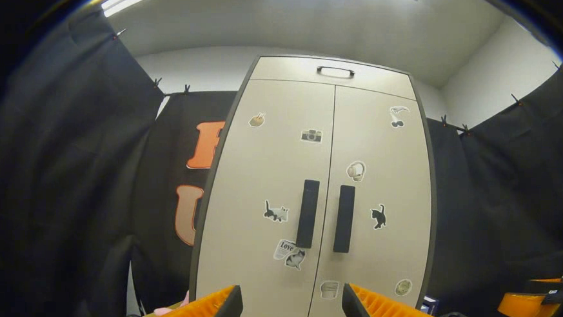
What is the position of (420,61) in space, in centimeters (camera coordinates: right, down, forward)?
(149.9, -132.1, 167.4)

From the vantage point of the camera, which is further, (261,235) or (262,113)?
(262,113)

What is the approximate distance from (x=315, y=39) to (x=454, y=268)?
2.444 metres

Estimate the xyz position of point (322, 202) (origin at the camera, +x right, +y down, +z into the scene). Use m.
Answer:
(0.080, 0.097, 0.391)

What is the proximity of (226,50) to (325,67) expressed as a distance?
71.23 inches

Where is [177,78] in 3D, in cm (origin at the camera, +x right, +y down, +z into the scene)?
(-106.4, -96.8, 178.6)

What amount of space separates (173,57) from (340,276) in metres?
2.689

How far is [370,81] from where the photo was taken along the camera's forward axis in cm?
55.4

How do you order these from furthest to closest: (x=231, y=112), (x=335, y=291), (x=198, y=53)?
1. (x=198, y=53)
2. (x=231, y=112)
3. (x=335, y=291)

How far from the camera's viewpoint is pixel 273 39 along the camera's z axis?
6.154ft

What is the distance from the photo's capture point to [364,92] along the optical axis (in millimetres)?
522

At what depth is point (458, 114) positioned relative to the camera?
1490 millimetres

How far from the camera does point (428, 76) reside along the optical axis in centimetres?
183.2

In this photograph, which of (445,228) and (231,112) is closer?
(231,112)

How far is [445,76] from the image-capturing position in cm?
169.9

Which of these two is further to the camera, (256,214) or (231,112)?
(231,112)

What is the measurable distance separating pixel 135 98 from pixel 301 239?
1104 millimetres

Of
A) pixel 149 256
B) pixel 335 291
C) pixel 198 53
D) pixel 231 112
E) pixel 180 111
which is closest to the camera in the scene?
pixel 335 291

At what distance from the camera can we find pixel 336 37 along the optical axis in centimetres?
175.7

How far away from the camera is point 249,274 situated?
13.40 inches

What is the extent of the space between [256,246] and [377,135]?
38.9cm

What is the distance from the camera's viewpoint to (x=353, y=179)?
1.334 ft

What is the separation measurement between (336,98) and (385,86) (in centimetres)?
18.4
